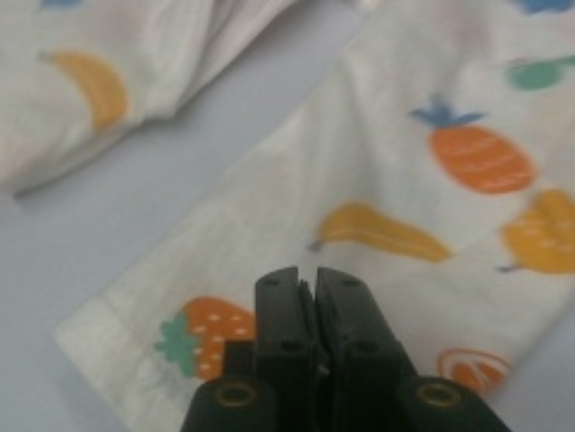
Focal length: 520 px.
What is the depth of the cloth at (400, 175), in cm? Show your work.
Actual size ≈ 10.4 cm
Endpoints: (314, 94), (552, 318)
Size in the image = √((552 − 314)² + (318 − 94)²) = 327 px
Distance = focal length × actual size / size in the image = 520 × 10.4 / 327 = 16.5 cm
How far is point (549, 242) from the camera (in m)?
0.151
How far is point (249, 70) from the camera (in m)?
0.195
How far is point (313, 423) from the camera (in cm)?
8.1
